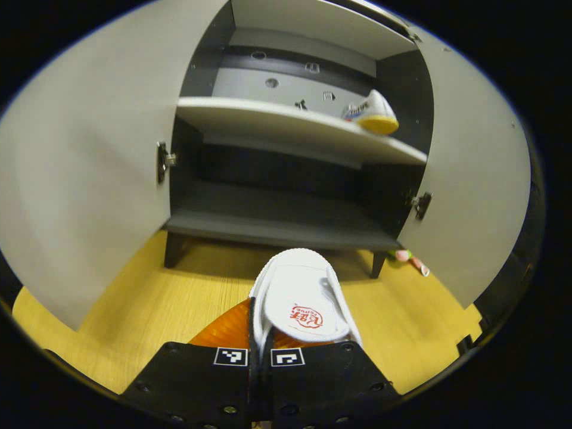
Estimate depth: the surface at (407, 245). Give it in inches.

About 12.5 inches

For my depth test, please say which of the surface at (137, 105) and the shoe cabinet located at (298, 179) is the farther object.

The shoe cabinet located at (298, 179)

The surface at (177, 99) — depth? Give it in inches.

About 7.0 inches

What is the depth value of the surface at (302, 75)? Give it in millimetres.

About 371 millimetres

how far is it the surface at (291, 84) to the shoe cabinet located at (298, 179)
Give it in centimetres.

About 29.7 centimetres

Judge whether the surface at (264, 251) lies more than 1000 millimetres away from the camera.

No

